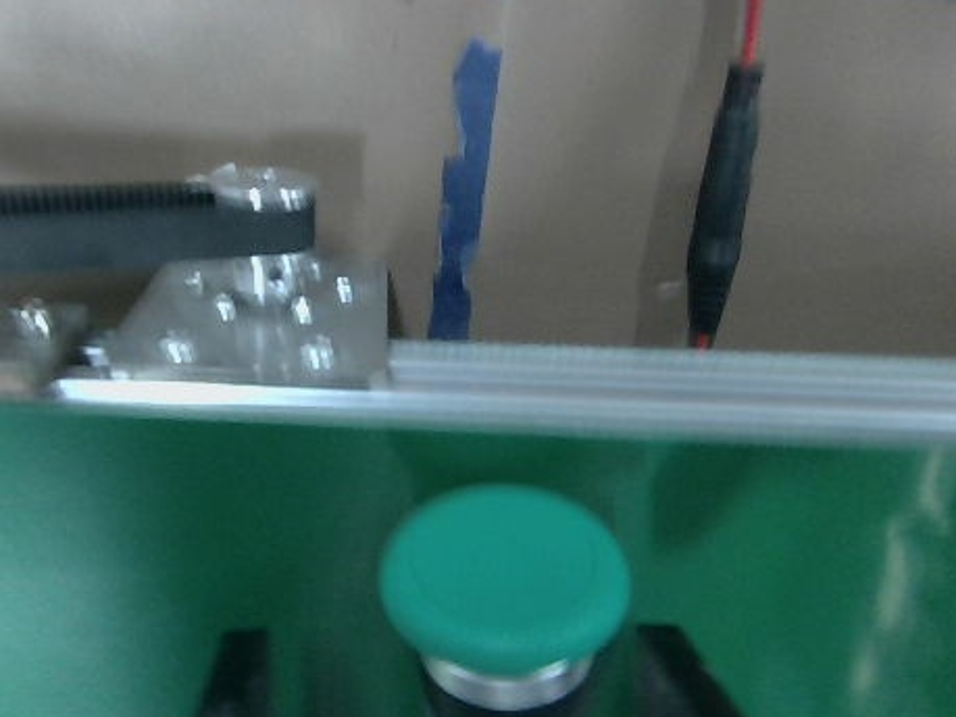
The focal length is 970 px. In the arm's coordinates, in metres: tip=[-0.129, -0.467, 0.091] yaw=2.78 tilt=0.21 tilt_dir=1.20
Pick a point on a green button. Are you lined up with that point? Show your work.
Green button: at (502, 578)
Spot straight below the gripper: (447, 677)
Error right in the picture ≈ 0.010 m
Error up in the picture ≈ 0.015 m
Picture right, in the arm's axes = (cos(yaw), sin(yaw)) = (cos(2.78), sin(2.78)) = (-0.935, 0.354)
Picture up, in the arm's axes = (-sin(yaw), cos(yaw)) = (-0.354, -0.935)
Move = error right · picture right + error up · picture up = 0.010 · (-0.935, 0.354) + 0.015 · (-0.354, -0.935) = (-0.015, -0.010) m
Target = tip + move = (-0.129, -0.467) + (-0.015, -0.010) = (-0.144, -0.477) m
Distance to move = √((-0.015)² + (-0.010)²) = 0.018 m
Lined up (within 0.02 m)? 0.018 < 0.02, so yes
